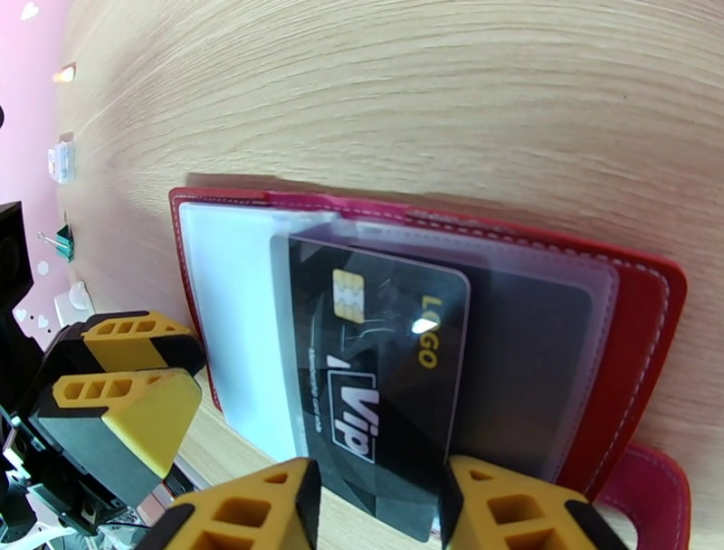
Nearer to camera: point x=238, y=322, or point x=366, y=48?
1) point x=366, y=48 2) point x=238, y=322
1) point x=366, y=48
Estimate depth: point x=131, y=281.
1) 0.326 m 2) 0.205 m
2) 0.205 m
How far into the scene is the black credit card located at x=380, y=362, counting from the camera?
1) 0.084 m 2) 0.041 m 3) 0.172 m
1) 0.084 m
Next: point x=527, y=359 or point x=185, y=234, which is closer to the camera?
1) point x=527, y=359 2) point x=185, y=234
1) point x=527, y=359
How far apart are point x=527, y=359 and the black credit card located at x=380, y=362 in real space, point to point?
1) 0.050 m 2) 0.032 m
2) 0.032 m
